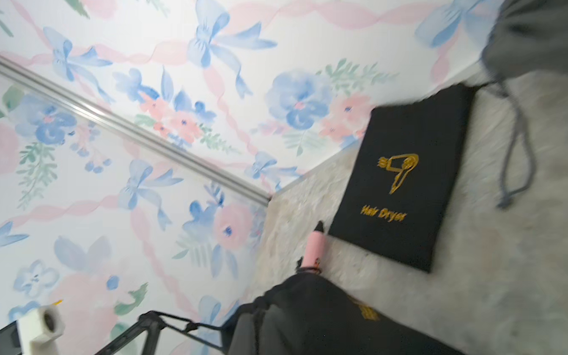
Estimate how far from the lens the spot at pixel 464,122 is. Tell me briefly.
Answer:
The distance between the lens and the spot at pixel 464,122 is 16.4 inches.
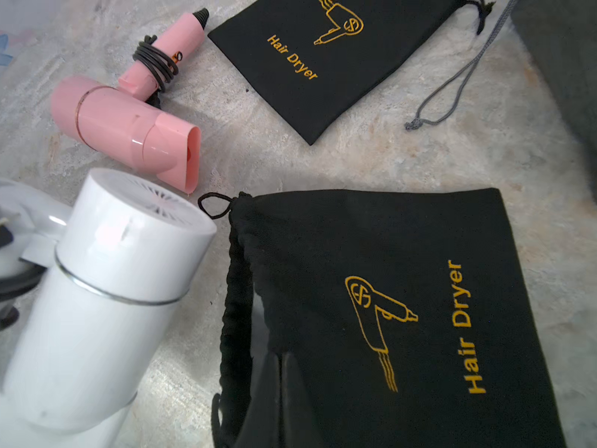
Estimate how far from the lens the spot at pixel 94,198 is. Tell me briefly.
Answer:
The distance between the lens and the spot at pixel 94,198 is 4.4 inches.
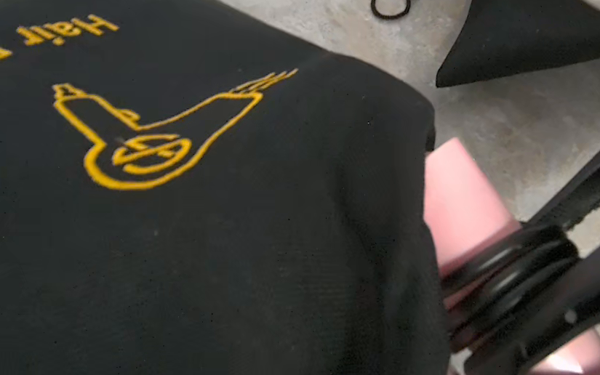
Estimate how far from the lens the spot at pixel 596,253 is. Tell me briefly.
Answer:
The distance between the lens and the spot at pixel 596,253 is 4.2 inches.
